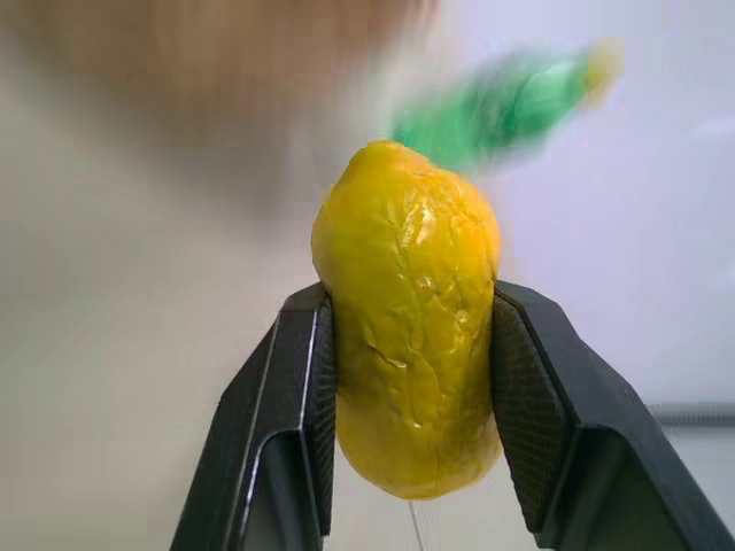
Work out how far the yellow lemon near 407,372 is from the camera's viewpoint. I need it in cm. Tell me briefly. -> About 7.7 centimetres from the camera.
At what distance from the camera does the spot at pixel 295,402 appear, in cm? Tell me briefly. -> The depth is 6.2 centimetres.
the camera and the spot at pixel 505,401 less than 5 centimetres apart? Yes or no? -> No
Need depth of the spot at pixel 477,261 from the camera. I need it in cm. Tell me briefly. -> I'd estimate 8.0 centimetres.
